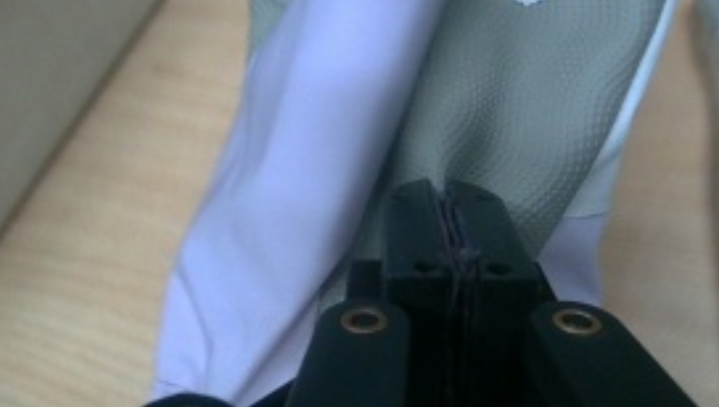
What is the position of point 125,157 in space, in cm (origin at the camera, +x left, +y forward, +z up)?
(10.4, 26.1, 2.1)

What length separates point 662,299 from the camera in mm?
167

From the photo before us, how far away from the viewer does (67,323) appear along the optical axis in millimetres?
222

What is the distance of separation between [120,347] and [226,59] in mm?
140

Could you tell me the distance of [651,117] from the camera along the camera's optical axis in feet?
0.651

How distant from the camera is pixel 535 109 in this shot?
0.355ft

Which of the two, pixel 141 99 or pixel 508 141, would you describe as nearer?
pixel 508 141

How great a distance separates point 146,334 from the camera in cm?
21.0

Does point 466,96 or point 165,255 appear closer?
point 466,96

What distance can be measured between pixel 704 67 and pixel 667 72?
0.50 inches

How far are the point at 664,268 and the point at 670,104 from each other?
64mm

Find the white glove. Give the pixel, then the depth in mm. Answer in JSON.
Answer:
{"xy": [350, 128], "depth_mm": 101}

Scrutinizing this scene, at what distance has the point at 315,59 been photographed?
0.337 feet

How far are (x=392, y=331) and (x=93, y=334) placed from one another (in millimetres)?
183

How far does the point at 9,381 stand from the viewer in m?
0.216

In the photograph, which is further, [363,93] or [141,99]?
[141,99]

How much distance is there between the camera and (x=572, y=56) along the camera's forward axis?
10.7cm

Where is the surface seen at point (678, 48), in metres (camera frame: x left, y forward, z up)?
(-0.119, 0.210, 0.058)
